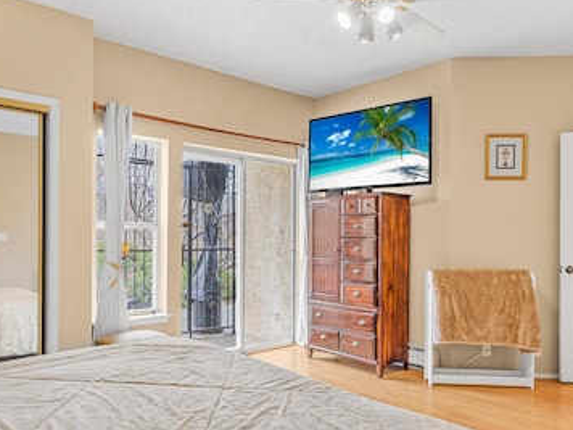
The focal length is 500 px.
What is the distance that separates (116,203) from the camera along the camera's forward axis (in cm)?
383

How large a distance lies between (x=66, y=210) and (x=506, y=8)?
3.22m

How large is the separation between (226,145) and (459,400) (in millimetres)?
2941

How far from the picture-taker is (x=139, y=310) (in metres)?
4.22

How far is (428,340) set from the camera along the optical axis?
4048 millimetres

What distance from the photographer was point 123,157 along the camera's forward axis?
12.6 feet

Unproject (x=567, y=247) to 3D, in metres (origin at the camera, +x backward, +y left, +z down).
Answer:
(-4.08, -2.29, 0.27)

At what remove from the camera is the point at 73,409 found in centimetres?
130

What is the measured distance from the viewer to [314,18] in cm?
353

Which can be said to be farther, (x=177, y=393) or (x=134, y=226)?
(x=134, y=226)

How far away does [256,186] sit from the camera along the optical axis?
203 inches

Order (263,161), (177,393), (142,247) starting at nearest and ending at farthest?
(177,393) → (142,247) → (263,161)

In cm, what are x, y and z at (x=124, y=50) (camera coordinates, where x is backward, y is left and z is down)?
(-403, 128, -130)

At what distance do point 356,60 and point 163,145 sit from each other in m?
1.83

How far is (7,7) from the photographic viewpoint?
3156mm

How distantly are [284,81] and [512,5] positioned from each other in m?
2.23

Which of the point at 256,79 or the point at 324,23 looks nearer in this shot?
the point at 324,23

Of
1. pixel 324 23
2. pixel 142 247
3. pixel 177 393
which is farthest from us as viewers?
pixel 142 247

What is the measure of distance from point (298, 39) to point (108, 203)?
1.92 m

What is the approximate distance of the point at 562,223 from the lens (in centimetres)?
410

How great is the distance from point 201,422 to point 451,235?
3501 mm

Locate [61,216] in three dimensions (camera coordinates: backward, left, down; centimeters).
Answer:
(-335, 150, 2)

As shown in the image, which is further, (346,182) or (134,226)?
(346,182)
